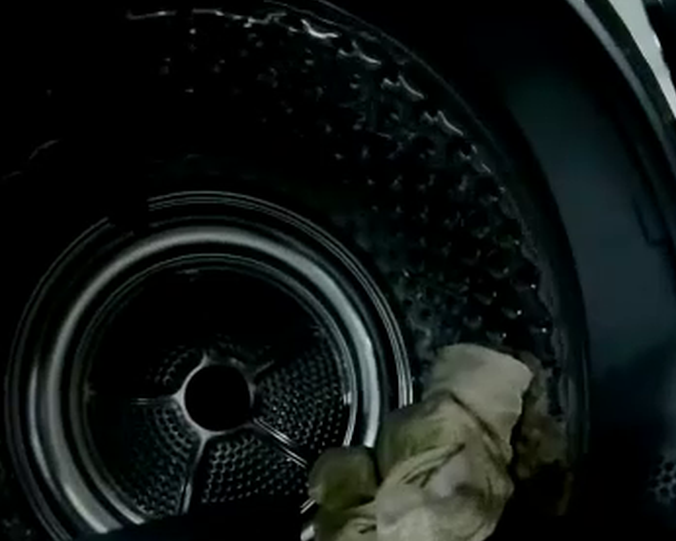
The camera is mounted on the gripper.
Question: The beige garment at (424, 485) — depth?
A) 298 mm
B) 191 mm
Answer: B)

Question: Let me know the depth of the point at (348, 422).
A) 444 mm
B) 309 mm
Answer: A)

Question: depth from camera for the point at (518, 426)
A) 130 mm
B) 555 mm
C) 211 mm
D) 342 mm
Answer: C)

